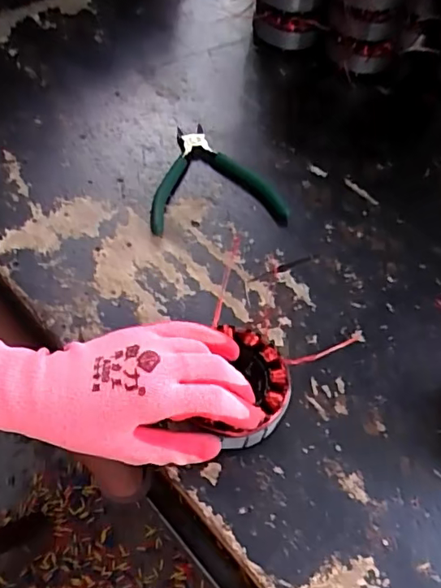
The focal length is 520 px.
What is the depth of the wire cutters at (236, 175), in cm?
51.7
